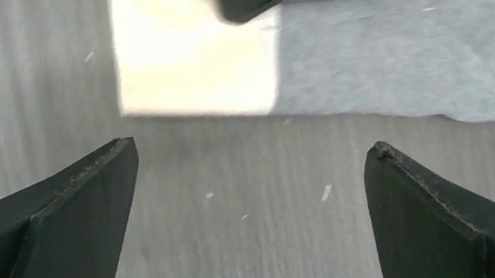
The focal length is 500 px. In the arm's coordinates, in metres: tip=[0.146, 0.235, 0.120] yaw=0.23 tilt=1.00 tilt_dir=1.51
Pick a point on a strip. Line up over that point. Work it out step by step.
Strip: pixel (413, 48)
Spot straight below the gripper: (158, 136)
Offset right in the image ~ 0.152 m
Offset up in the image ~ 0.052 m
Image right, in the arm's axes = (cos(yaw), sin(yaw)) = (cos(0.23), sin(0.23)) = (0.974, 0.228)
Image up, in the arm's axes = (-sin(yaw), cos(yaw)) = (-0.228, 0.974)
Move = offset right * image right + offset up * image up = 0.152 * (0.974, 0.228) + 0.052 * (-0.228, 0.974) = (0.136, 0.085) m
Goal = tip + move = (0.146, 0.235) + (0.136, 0.085) = (0.282, 0.320) m
Length of the move = sqrt(0.136**2 + 0.085**2) = 0.160 m
Lined up already (within 0.02 m)? 0.160 >= 0.02, so no
